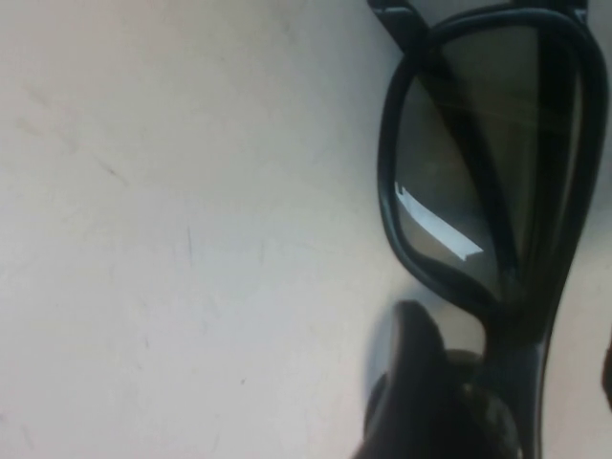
Q1. Which is nearer to us in this shot, the spot at pixel (421, 111) or the spot at pixel (88, 388)?
A1. The spot at pixel (421, 111).

Q2. The spot at pixel (308, 357) — depth?
A2. 0.173 meters.

Q3. depth from camera for the spot at pixel (59, 47)
A3. 0.149 meters.

Q4. What's the range from the camera to the spot at pixel (246, 253)?
A4. 0.163 meters.

